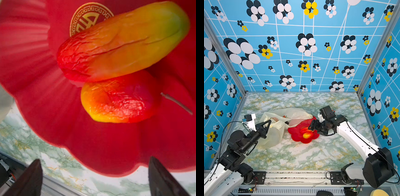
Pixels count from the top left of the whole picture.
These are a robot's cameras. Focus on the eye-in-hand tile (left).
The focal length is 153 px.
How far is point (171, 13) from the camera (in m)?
0.089
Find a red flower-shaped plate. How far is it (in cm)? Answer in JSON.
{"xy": [33, 92], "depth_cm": 19.9}
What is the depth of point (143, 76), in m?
0.122
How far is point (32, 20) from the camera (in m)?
0.184
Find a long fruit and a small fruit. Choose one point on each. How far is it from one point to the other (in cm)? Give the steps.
Long fruit: pixel (124, 41), depth: about 10.6 cm
Small fruit: pixel (119, 98), depth: about 12.3 cm
Difference across the image: about 3.9 cm
Depth difference = 12.3 - 10.6 = 1.7 cm
Distance = sqrt(difference across the image^2 + depth difference^2) = sqrt(3.9^2 + 1.7^2) = 4.3 cm
